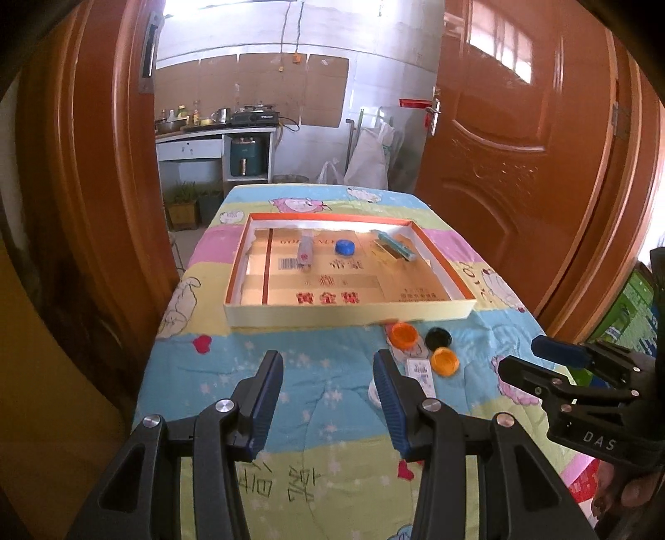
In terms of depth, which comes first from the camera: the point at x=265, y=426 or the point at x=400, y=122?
The point at x=265, y=426 is in front.

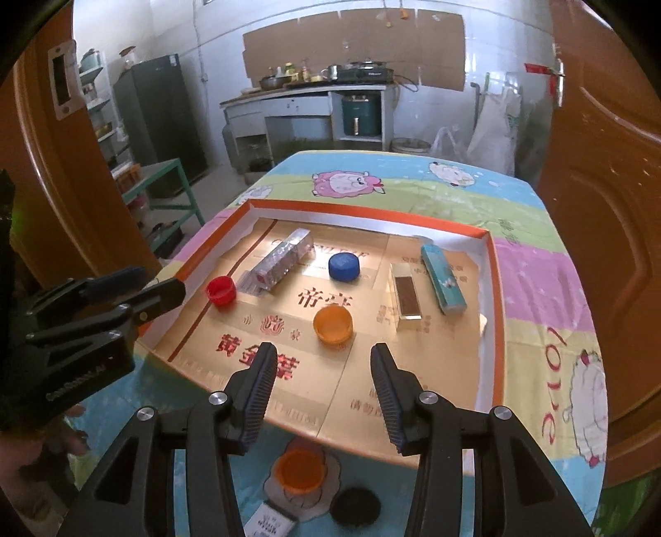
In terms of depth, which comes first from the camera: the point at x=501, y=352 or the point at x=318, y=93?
The point at x=501, y=352 is in front.

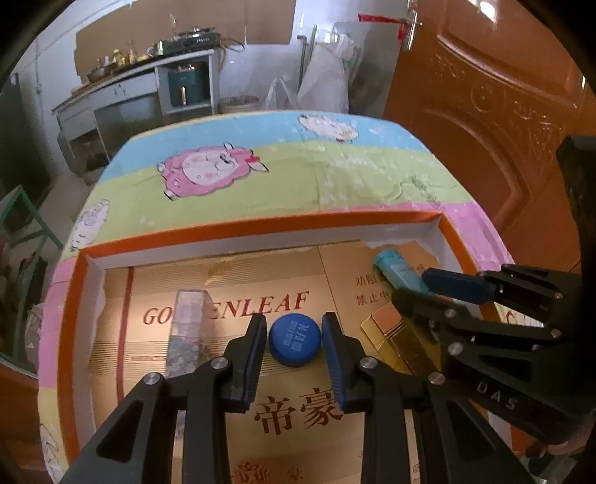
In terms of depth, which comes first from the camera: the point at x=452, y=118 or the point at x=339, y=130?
The point at x=339, y=130 is in front.

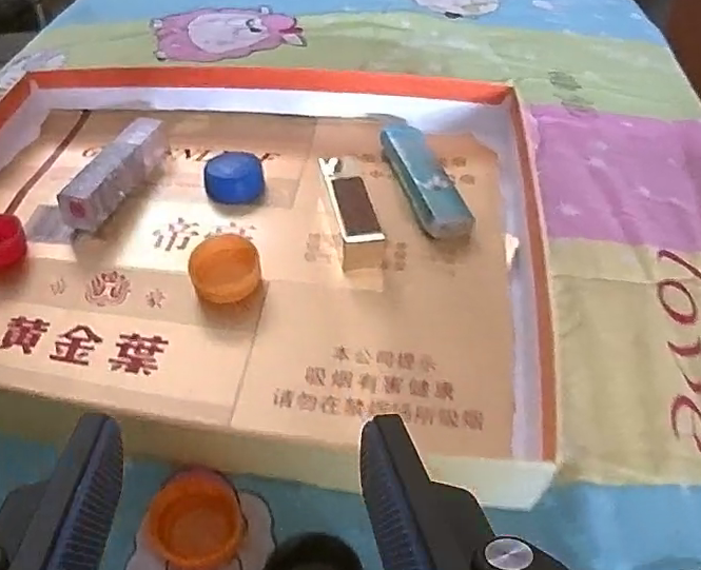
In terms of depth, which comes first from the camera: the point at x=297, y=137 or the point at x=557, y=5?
The point at x=297, y=137 is in front.

